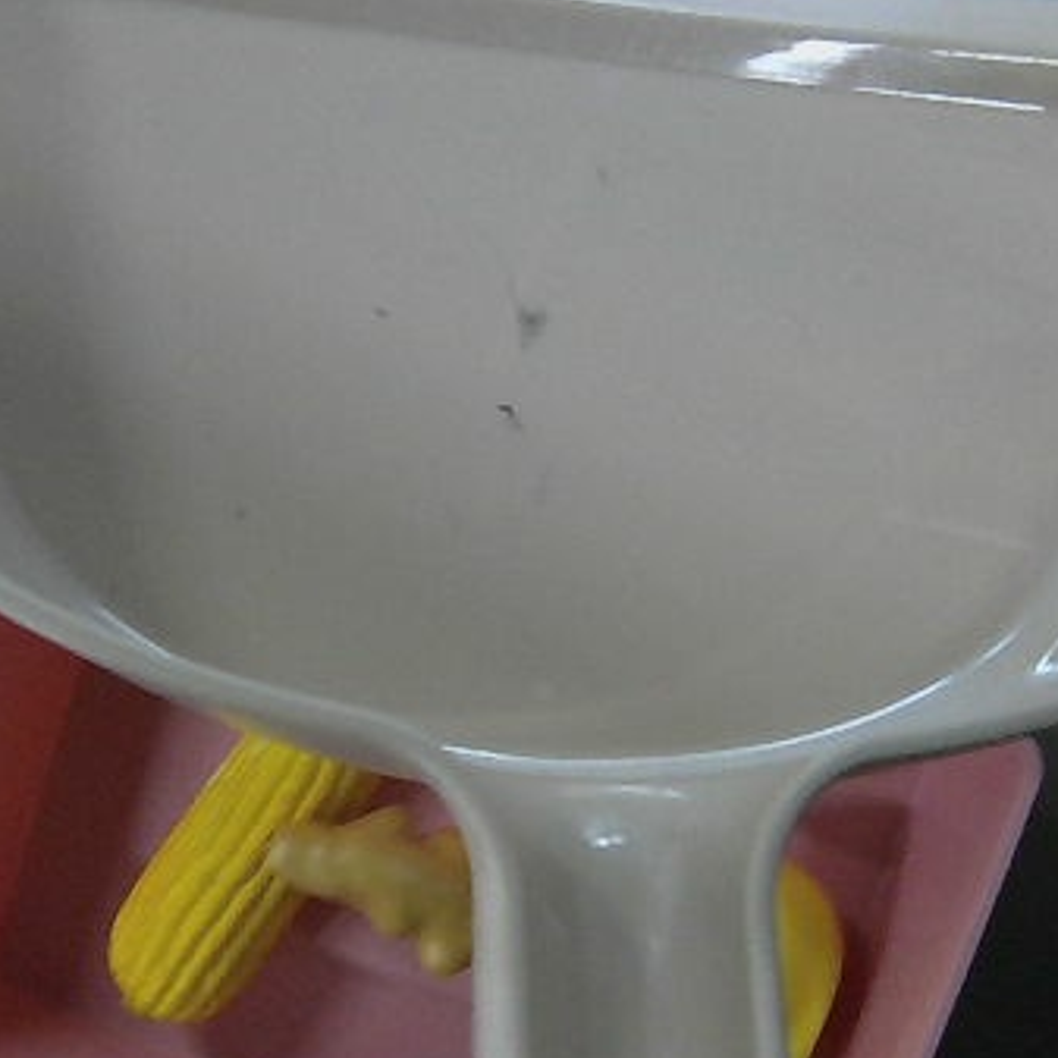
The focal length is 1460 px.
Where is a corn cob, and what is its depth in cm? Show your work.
Location: (202, 912)
Endpoints: (167, 835), (290, 917)
Size in the image = √((290 − 167)² + (917 − 835)²) = 148 px
Physical size ≈ 5.1 cm
Distance = focal length × physical size / size in the image = 1460 × 5.1 / 148 = 50.3 cm
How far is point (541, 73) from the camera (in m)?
0.25
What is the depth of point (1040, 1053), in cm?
49.8
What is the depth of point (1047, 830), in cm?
49.4
